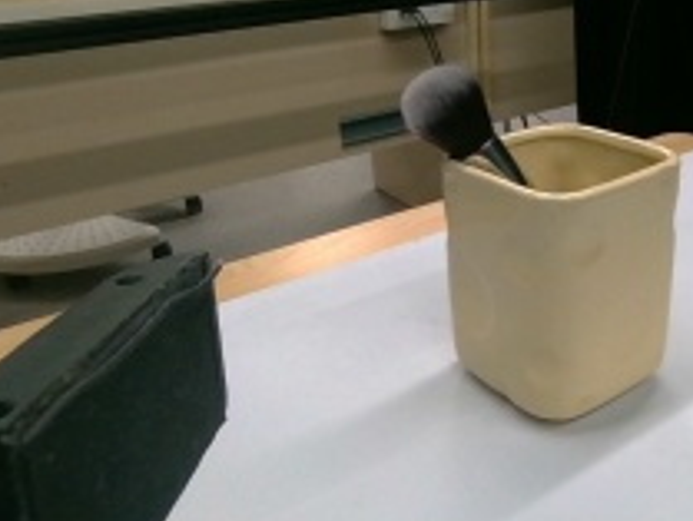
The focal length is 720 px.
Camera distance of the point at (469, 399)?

~33.1 centimetres

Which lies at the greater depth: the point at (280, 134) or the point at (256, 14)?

the point at (280, 134)

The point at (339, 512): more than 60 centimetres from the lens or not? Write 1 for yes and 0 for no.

0

